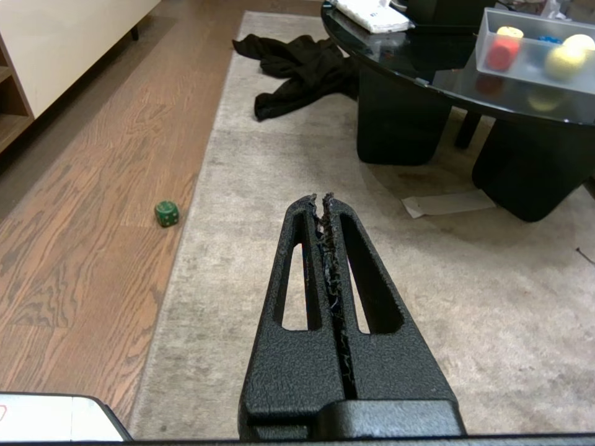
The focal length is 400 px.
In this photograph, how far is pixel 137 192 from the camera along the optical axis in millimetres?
1078

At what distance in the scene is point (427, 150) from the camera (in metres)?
1.229

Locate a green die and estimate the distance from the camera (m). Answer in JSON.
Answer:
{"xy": [167, 214], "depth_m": 0.971}

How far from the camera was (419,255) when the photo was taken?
100.2cm

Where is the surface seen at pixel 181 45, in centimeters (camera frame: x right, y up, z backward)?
(-53.3, 80.6, -180.6)

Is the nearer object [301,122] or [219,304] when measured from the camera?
[219,304]

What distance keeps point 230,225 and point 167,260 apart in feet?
0.592

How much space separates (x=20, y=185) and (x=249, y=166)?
2.044ft

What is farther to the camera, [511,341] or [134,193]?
[134,193]

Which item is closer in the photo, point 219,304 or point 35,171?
point 219,304

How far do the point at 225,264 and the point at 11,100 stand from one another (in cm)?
73.0

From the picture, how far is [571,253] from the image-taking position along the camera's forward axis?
1058 millimetres

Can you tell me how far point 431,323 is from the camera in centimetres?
86.2

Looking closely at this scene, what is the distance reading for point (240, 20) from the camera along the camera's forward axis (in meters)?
2.113

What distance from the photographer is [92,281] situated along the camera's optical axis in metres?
0.859

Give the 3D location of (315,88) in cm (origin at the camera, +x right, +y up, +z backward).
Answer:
(6.1, 50.3, -151.0)

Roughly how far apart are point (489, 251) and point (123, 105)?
1.253 metres

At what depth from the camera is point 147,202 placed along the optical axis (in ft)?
3.455
